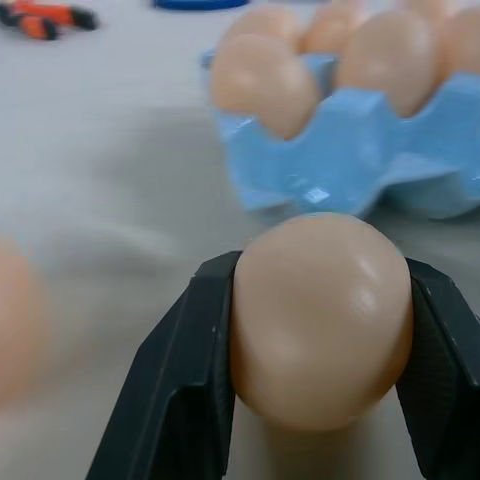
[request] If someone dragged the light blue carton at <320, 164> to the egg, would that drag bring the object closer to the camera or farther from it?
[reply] closer
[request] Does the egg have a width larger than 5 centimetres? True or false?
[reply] false
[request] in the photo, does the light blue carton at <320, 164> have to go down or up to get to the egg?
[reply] down
